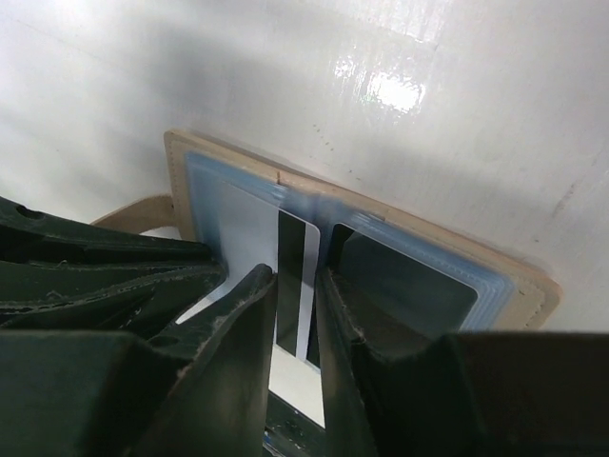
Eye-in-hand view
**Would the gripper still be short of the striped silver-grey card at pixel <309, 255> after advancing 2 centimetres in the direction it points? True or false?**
false

